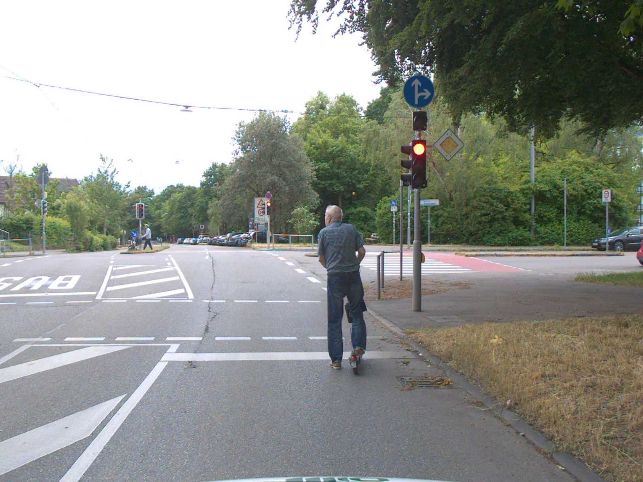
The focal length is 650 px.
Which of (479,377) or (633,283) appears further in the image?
(633,283)

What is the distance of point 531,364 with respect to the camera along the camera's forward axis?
21.0 ft

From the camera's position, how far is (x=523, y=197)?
43076 mm

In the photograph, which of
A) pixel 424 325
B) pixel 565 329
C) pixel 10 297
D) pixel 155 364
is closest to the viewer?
pixel 155 364

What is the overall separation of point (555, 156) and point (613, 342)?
161 ft

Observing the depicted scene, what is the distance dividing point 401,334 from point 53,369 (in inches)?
197

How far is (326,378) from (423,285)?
11.0m

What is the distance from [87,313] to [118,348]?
371 centimetres

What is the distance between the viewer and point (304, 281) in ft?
62.7

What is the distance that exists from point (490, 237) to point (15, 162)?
58.1 metres

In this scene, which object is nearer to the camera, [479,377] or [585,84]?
[479,377]

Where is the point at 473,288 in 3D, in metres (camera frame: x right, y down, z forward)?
(3.90, 1.17, 16.79)

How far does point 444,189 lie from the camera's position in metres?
44.7

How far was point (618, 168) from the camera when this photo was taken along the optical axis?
164 ft

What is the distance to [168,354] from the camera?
8.08m

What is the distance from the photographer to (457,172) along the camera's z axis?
42.2 metres

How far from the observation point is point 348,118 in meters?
71.5

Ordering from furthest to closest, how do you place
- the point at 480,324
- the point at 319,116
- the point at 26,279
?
the point at 319,116
the point at 26,279
the point at 480,324

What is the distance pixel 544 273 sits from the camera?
73.0 feet

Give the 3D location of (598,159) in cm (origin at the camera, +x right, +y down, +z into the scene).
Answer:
(2073, -580, 4908)

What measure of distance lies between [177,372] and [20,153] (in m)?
77.6

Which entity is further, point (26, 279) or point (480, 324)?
point (26, 279)

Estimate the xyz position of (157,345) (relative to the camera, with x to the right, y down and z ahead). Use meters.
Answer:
(-2.21, 1.35, 8.72)
